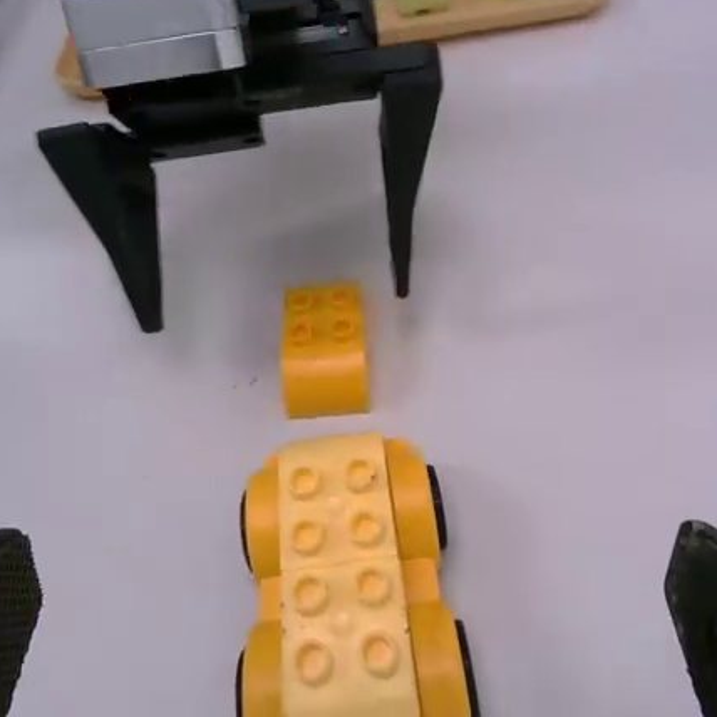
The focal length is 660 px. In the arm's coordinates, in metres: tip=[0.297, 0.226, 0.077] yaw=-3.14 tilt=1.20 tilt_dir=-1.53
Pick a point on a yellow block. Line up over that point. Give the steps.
Yellow block: pixel (322, 349)
Going straight down, the gripper lands at: (388, 692)
Error right in the image ≈ -0.021 m
Error up in the image ≈ 0.119 m
Image right, in the arm's axes = (cos(yaw), sin(yaw)) = (cos(-3.14), sin(-3.14)) = (-1.000, -0.002)
Image up, in the arm's axes = (-sin(yaw), cos(yaw)) = (0.002, -1.000)
Move = error right × image right + error up × image up = -0.021 × (-1.000, -0.002) + 0.119 × (0.002, -1.000) = (0.021, -0.119) m
Goal = tip + move = (0.297, 0.226) + (0.021, -0.119) = (0.318, 0.107) m
Distance to move = √(0.021² + (-0.119)²) = 0.121 m
Lined up to begin with (within 0.02 m)? 0.121 ≥ 0.02, so no
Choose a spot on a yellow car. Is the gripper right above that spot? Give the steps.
Yellow car: pixel (355, 637)
Going straight down, the gripper lands at: (388, 692)
Error right in the image ≈ -0.008 m
Error up in the image ≈ 0.012 m
Image right, in the arm's axes = (cos(yaw), sin(yaw)) = (cos(-3.14), sin(-3.14)) = (-1.000, -0.002)
Image up, in the arm's axes = (-sin(yaw), cos(yaw)) = (0.002, -1.000)
Move = error right × image right + error up × image up = -0.008 × (-1.000, -0.002) + 0.012 × (0.002, -1.000) = (0.008, -0.012) m
Goal = tip + move = (0.297, 0.226) + (0.008, -0.012) = (0.305, 0.214) m
Distance to move = √(0.008² + (-0.012)²) = 0.014 m
Lined up (within 0.02 m)? 0.014 < 0.02, so yes
